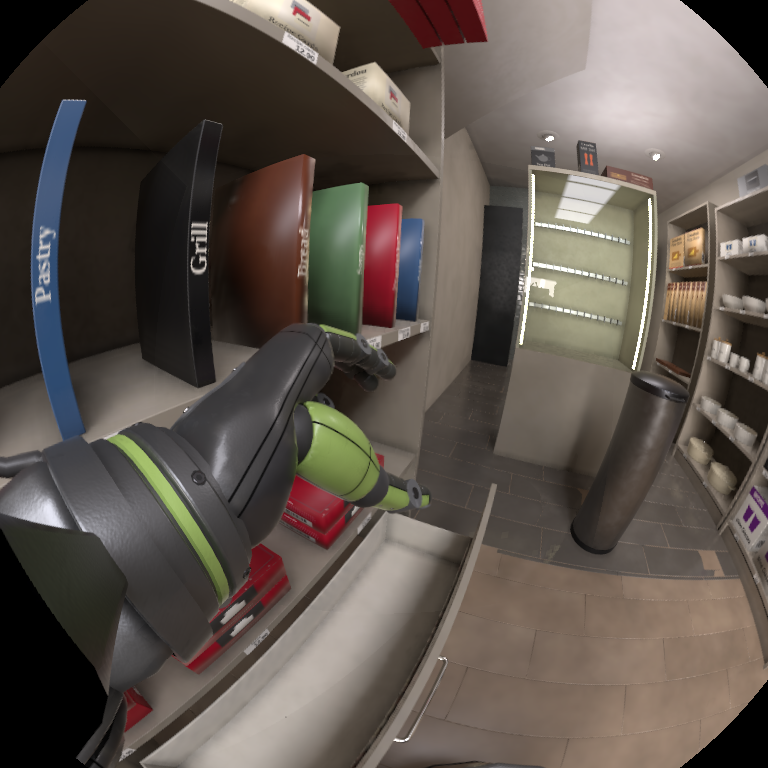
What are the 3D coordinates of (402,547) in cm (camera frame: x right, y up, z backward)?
(6.8, -60.2, -96.0)

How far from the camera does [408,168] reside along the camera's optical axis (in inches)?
21.66

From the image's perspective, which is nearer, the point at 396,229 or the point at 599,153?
the point at 396,229

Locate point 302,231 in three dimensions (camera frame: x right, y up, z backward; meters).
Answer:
(-0.095, 0.178, -0.300)

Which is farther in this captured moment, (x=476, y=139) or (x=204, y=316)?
(x=476, y=139)

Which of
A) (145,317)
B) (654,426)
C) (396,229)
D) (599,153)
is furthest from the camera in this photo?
(599,153)

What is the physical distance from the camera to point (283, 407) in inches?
3.52

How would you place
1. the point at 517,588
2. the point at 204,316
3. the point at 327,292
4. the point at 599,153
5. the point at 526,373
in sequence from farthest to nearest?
the point at 599,153, the point at 526,373, the point at 517,588, the point at 327,292, the point at 204,316

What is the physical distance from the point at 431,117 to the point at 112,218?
77.4 cm

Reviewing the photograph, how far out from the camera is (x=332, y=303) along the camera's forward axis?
456mm

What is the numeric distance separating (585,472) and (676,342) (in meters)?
2.508

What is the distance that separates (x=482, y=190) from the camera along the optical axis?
3.050 metres

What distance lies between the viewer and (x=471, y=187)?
2.491 m

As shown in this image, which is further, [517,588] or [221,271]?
[517,588]

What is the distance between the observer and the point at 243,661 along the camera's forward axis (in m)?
0.524

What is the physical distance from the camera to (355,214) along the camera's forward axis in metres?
0.392

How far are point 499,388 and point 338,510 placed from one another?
2.771 m

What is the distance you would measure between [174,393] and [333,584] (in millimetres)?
714

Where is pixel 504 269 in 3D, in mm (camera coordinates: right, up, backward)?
(1586, 1507, -3424)

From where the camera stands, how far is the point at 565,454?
5.034 feet

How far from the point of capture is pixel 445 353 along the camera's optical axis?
8.385ft

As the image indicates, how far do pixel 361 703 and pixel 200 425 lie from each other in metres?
0.854

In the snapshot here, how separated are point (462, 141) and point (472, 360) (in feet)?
9.263
